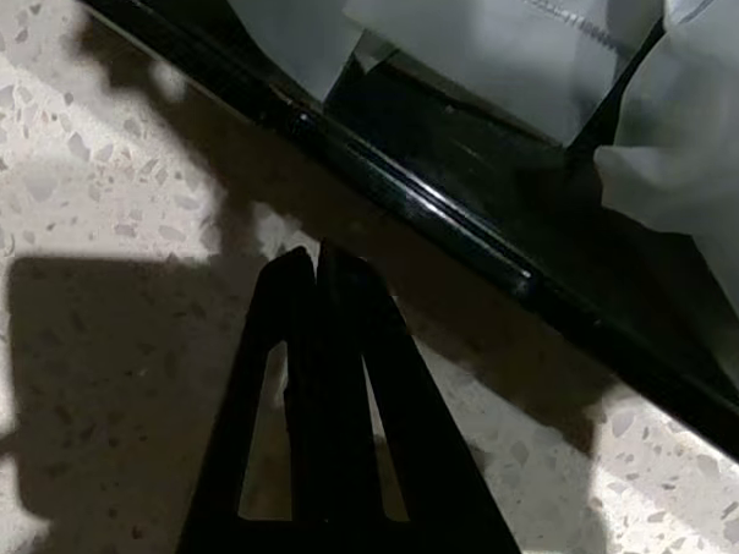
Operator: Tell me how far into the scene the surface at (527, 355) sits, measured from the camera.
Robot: 6.2 in.
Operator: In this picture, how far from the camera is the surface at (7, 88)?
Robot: 5.7 in.
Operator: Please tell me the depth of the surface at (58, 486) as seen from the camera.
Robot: 6.1 in.
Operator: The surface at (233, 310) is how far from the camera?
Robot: 6.0 in.
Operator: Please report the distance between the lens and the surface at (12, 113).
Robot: 5.7 in.
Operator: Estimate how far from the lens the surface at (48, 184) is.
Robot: 5.8 in.
